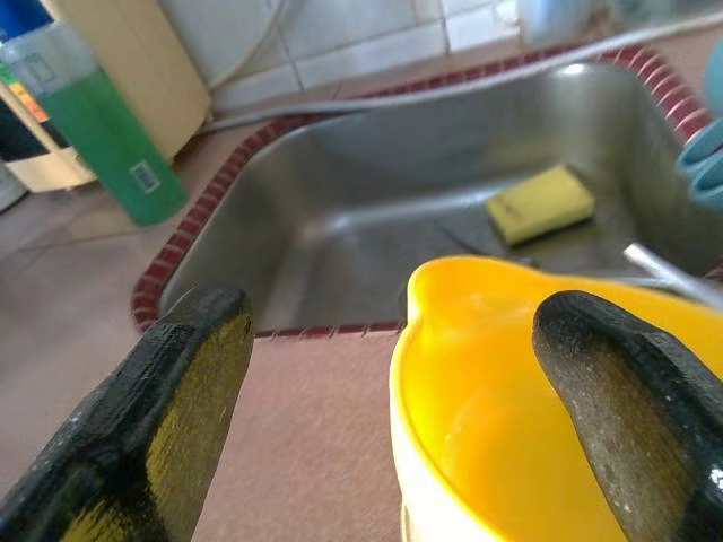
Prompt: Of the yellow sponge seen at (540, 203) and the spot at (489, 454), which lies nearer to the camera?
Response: spot at (489, 454)

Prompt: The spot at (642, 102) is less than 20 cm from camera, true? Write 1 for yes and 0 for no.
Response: 0

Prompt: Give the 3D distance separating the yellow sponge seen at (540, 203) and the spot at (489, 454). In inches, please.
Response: 15.0

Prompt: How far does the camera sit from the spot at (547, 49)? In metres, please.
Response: 0.443

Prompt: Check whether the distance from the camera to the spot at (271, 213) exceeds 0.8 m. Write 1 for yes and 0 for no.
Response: 0

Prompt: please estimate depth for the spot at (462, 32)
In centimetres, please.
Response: 50.8

